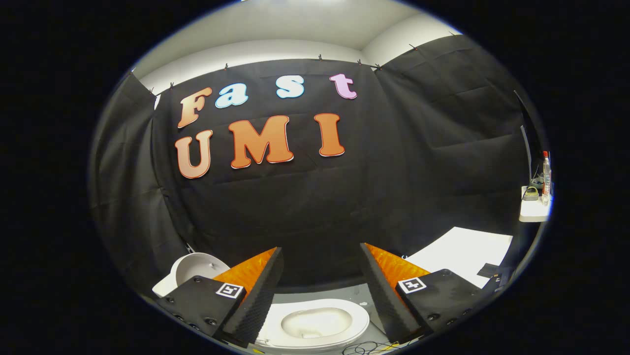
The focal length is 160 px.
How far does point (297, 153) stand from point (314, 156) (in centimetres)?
11.1

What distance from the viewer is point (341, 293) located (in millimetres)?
999

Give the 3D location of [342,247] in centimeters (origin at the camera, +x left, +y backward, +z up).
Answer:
(-16.2, -103.1, -50.0)

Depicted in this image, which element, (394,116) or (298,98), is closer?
(298,98)

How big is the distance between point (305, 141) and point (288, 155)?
0.498 ft

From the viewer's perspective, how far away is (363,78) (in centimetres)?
117.2

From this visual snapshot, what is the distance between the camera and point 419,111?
963mm

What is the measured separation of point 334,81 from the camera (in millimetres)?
1087

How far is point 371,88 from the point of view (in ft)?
3.835

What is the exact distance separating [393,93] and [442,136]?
0.648 metres

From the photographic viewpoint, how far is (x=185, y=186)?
32.32 inches

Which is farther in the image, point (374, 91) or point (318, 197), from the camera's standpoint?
point (374, 91)

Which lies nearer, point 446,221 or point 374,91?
point 446,221

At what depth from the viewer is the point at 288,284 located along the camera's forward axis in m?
0.995

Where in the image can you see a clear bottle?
(547, 177)

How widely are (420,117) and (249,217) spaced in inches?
57.55

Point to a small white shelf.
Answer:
(534, 209)

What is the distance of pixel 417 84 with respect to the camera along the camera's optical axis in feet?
3.008

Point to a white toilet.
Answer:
(315, 322)

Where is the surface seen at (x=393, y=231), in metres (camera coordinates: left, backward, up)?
(-0.556, -1.081, -0.408)
